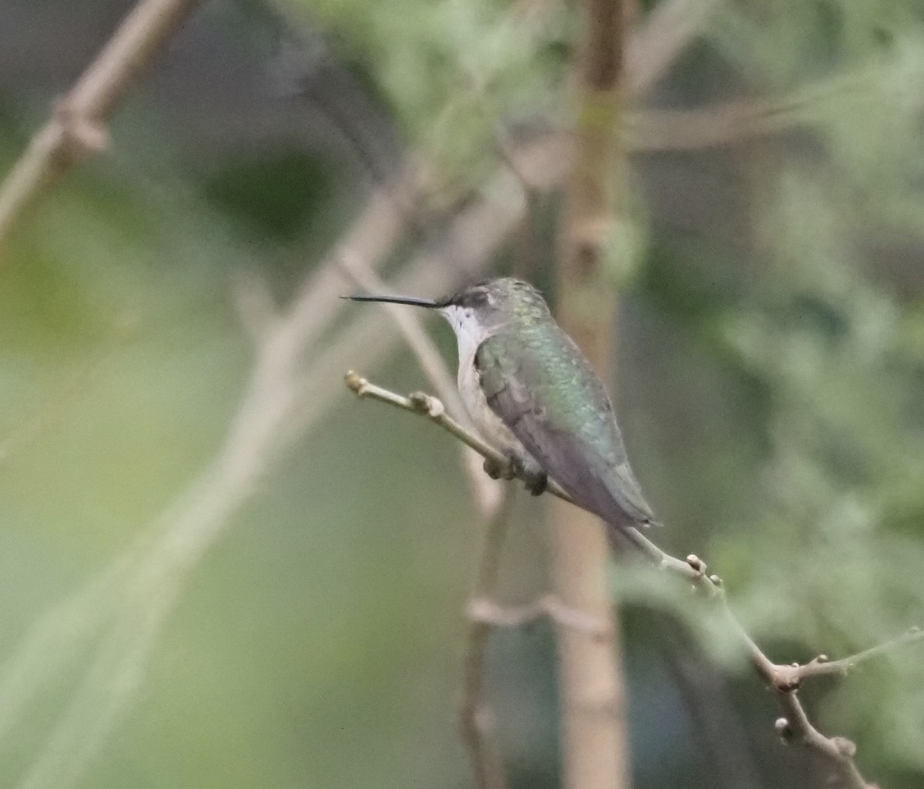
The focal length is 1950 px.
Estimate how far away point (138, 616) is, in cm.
50.1
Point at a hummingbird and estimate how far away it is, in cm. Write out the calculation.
Location: (536, 397)
Edges: (458, 291), (633, 525)
Apparent size = √((633 - 458)² + (525 - 291)²) = 292 px
Physical size ≈ 5.1 cm
Depth = focal length × physical size / apparent size = 1950 × 5.1 / 292 = 34.1 cm
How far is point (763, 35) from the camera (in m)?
0.487
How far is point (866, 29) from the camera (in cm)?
44.1
